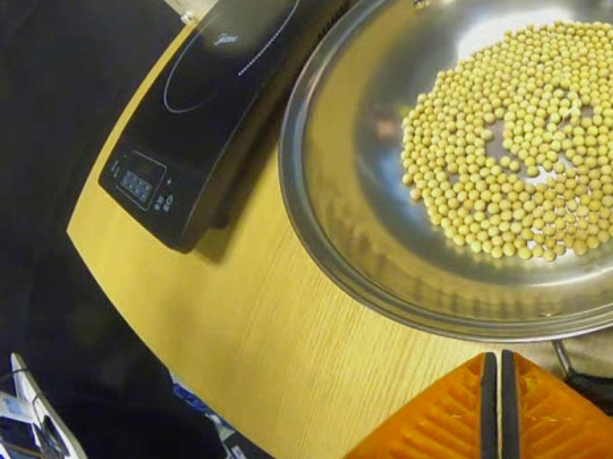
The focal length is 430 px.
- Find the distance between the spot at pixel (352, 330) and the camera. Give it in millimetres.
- About 263 mm.
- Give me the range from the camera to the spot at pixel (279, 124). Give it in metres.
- Estimated at 0.375 m.
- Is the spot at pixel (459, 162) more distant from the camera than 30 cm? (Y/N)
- N
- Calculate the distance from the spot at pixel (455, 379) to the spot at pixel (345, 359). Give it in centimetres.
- It's about 14.6 cm.
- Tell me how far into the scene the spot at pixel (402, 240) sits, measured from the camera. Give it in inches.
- That's 8.7 in.
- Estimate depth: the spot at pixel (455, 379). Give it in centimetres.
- The depth is 12.0 cm.
